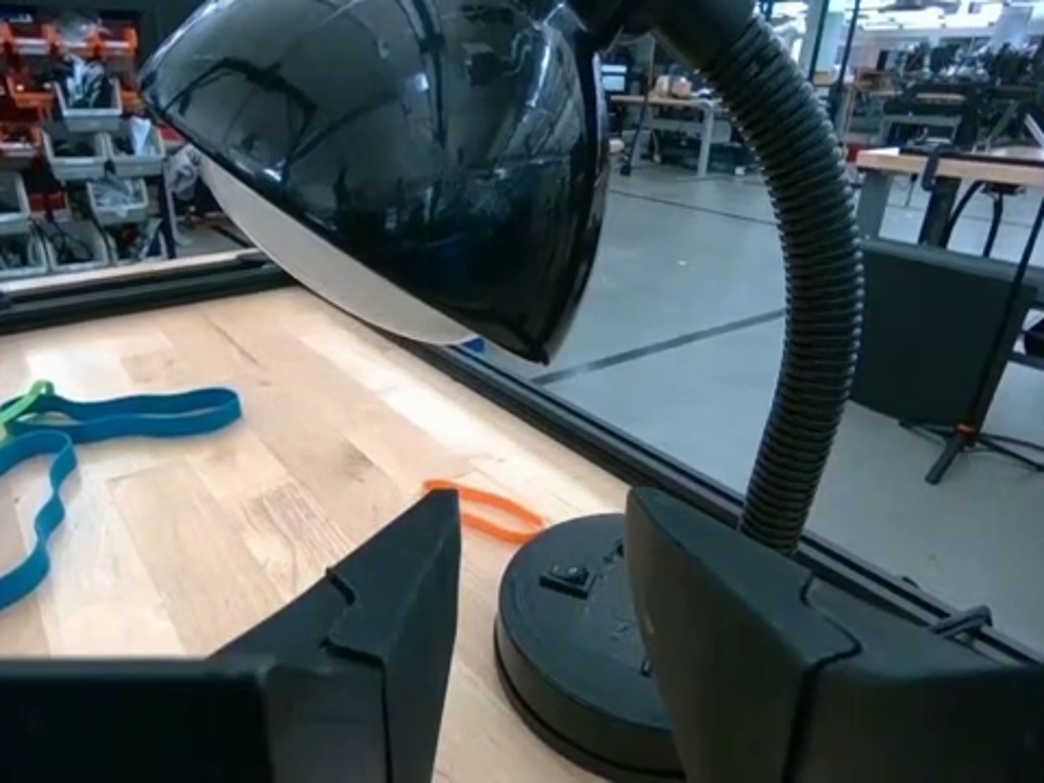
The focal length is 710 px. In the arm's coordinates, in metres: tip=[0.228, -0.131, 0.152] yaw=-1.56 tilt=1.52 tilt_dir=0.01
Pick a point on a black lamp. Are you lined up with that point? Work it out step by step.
Black lamp: at (388, 118)
Going straight down, the gripper lands: below the image
Error right in the image ≈ -0.030 m
Error up in the image ≈ 0.080 m
Image right, in the arm's axes = (cos(yaw), sin(yaw)) = (cos(-1.56), sin(-1.56)) = (0.011, -1.000)
Image up, in the arm's axes = (-sin(yaw), cos(yaw)) = (1.000, 0.011)
Move = error right × image right + error up × image up = -0.030 × (0.011, -1.000) + 0.080 × (1.000, 0.011) = (0.080, 0.031) m
Target = tip + move = (0.228, -0.131) + (0.080, 0.031) = (0.308, -0.100) m
Length of the move = √(0.080² + 0.031²) = 0.086 m
Lined up (within 0.02 m)? 0.086 ≥ 0.02, so no
